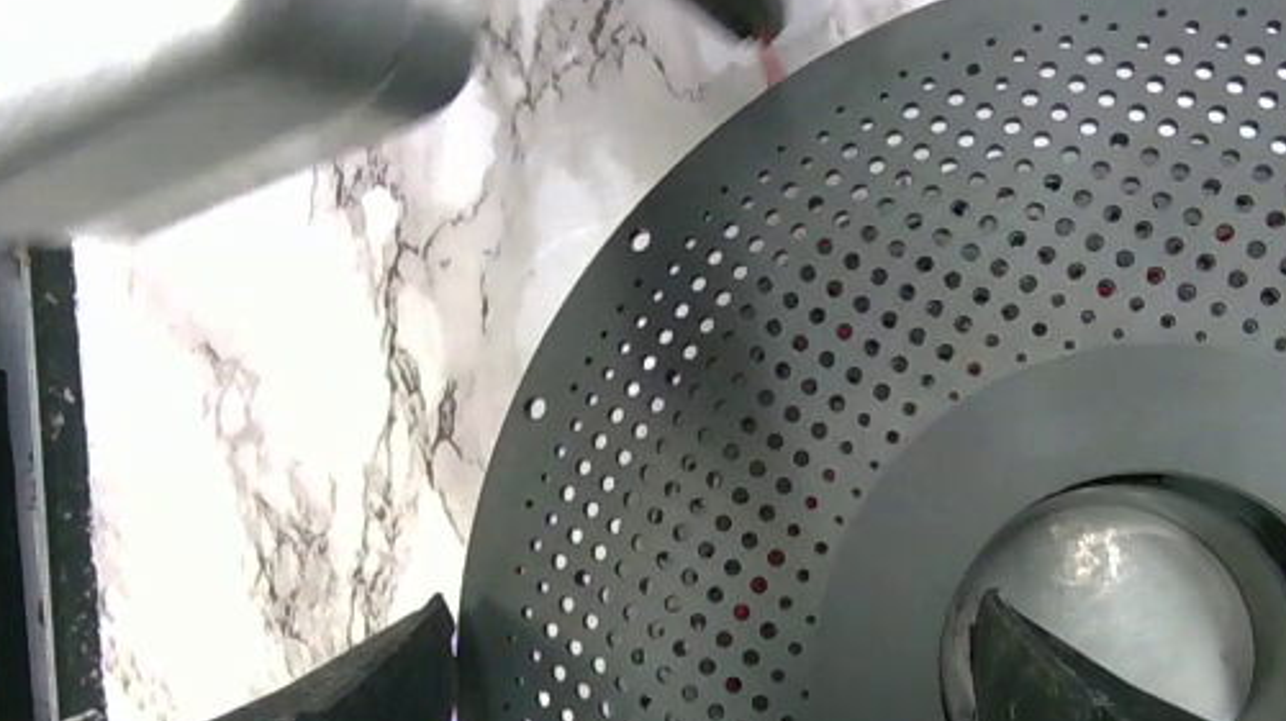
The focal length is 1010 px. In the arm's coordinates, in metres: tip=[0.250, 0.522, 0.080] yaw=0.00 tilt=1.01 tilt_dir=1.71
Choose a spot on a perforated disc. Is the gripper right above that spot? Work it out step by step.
Perforated disc: at (1212, 216)
Spot straight below the gripper: (712, 631)
Error right in the picture ≈ 0.071 m
Error up in the picture ≈ 0.055 m
Picture right, in the arm's axes = (cos(yaw), sin(yaw)) = (cos(0.00), sin(0.00)) = (1.000, 0.000)
Picture up, in the arm's axes = (-sin(yaw), cos(yaw)) = (0.000, 1.000)
Move = error right × picture right + error up × picture up = 0.071 × (1.000, 0.000) + 0.055 × (0.000, 1.000) = (0.071, 0.055) m
Goal = tip + move = (0.250, 0.522) + (0.071, 0.055) = (0.321, 0.577) m
Distance to move = √(0.071² + 0.055²) = 0.090 m
Lined up (within 0.02 m)? 0.090 ≥ 0.02, so no
